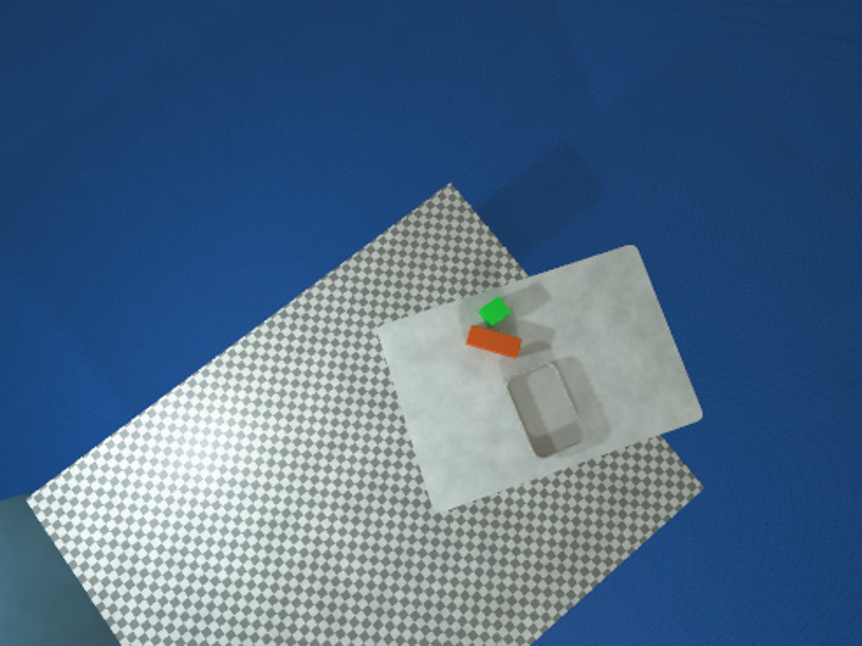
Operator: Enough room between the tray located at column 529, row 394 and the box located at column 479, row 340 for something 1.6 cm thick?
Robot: Yes
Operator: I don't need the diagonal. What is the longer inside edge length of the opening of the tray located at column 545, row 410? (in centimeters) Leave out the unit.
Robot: 17.0
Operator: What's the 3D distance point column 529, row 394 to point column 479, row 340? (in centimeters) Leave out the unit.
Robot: 15.6
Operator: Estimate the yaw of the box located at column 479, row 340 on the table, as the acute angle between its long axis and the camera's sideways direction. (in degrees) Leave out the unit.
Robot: 16
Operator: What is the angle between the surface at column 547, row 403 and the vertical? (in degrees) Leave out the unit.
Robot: 90
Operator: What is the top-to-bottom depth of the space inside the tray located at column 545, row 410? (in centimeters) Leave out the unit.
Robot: 2.4
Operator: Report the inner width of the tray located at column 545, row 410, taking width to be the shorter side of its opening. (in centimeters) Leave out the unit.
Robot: 10.7
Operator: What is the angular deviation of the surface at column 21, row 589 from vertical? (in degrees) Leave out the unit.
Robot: 0
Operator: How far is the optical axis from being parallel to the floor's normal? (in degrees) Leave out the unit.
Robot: 7
